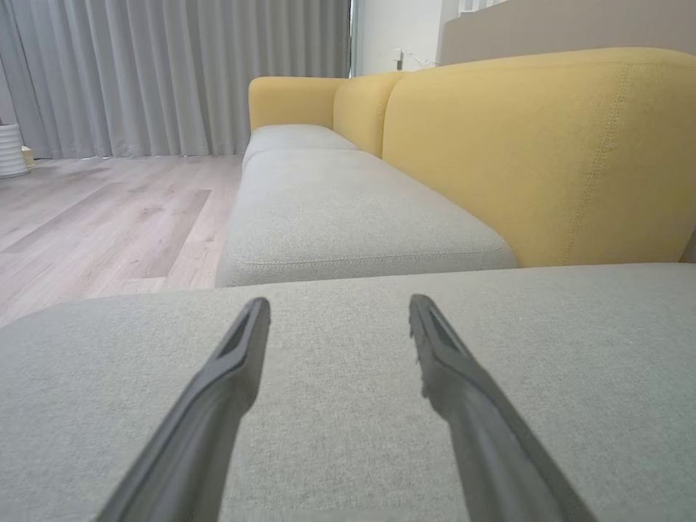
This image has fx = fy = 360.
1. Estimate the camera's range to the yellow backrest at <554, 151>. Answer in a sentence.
The yellow backrest at <554, 151> sits about 0.649 m away.
